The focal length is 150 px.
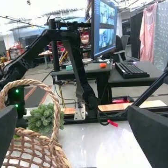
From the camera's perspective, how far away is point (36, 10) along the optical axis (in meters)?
4.895

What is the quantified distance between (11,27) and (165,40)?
4482 millimetres

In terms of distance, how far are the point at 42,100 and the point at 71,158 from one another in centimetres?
273.3

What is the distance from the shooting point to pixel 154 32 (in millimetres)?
3802

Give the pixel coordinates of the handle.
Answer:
[56, 111]

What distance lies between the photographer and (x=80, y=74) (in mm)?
610

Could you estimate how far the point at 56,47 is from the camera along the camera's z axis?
3.660 ft

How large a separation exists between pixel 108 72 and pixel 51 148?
0.851 m

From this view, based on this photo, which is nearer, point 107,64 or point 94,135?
point 94,135

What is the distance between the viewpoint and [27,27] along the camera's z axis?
195.66 inches

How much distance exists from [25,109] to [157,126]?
52.4 centimetres

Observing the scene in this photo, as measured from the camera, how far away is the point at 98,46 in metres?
1.034

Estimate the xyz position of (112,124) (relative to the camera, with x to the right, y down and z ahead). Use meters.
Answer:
(0.118, 0.171, 0.663)

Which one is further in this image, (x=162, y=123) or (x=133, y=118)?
(x=133, y=118)

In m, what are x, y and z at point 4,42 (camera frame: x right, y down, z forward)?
(-2.663, -1.402, 4.757)

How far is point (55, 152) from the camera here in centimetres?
26.8

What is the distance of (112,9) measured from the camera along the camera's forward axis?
125.4 centimetres

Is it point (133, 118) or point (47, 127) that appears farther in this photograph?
point (47, 127)
